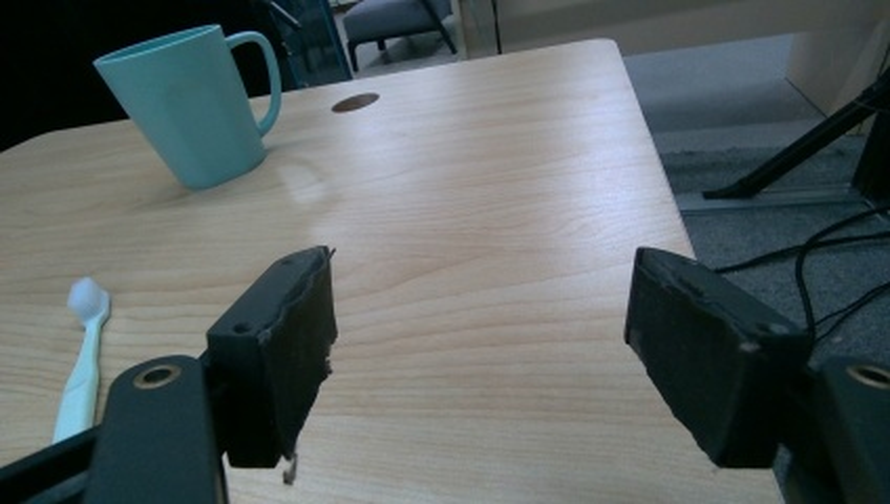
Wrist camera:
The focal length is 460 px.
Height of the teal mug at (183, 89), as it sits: 10.0 centimeters.
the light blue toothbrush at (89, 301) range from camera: 23.5 centimeters.
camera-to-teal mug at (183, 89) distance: 30.8 centimeters.
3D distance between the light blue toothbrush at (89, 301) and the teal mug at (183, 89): 15.4 centimeters.
